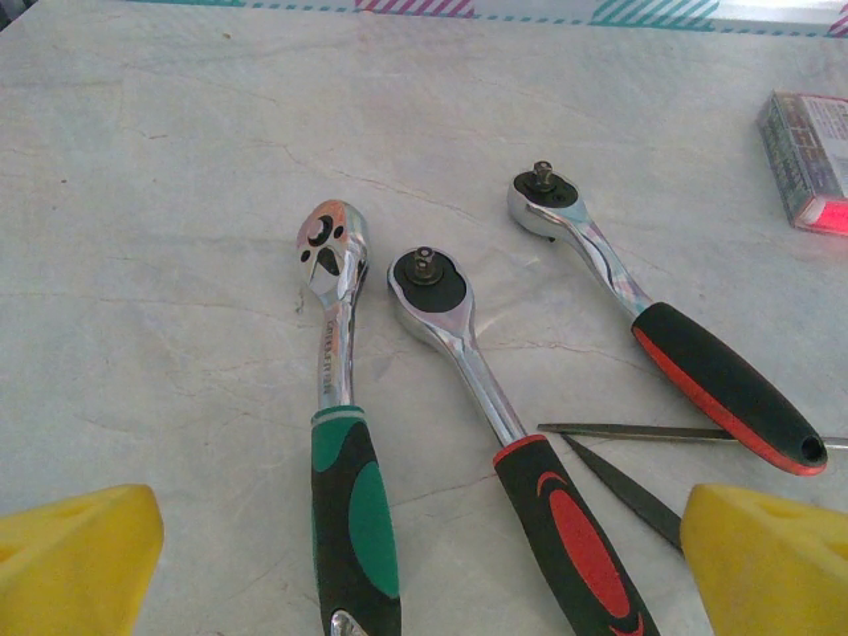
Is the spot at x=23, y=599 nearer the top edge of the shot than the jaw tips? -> no
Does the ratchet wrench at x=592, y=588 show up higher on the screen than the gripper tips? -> no
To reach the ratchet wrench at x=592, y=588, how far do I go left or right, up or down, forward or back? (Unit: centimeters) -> 4.0 cm right, 3.7 cm down and 1.3 cm forward
